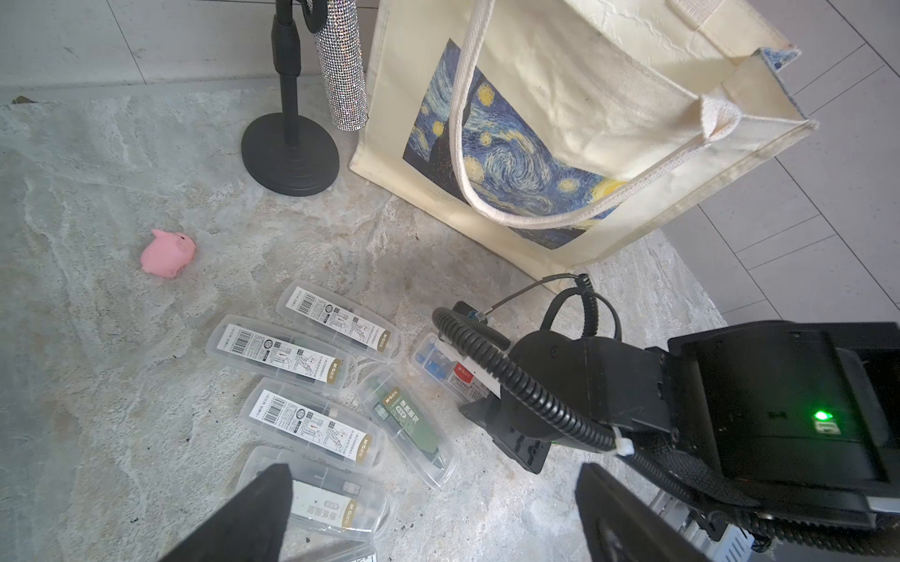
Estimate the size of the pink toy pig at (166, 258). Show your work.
Physical span ≈ 4.1 cm
Edge pixels: (161, 276), (174, 232)
Span in the image = √((174 - 161)² + (276 - 232)²) = 46 px
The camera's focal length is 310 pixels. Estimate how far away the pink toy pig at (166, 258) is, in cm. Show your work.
Distance = focal length × physical span / span in the image = 310 × 4.1 / 46 = 27.6 cm
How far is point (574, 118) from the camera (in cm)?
23.8
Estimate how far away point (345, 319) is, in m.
0.333
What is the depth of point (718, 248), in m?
0.611
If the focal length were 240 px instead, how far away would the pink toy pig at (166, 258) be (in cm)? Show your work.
Distance = focal length × physical span / span in the image = 240 × 4.1 / 46 = 21.4 cm
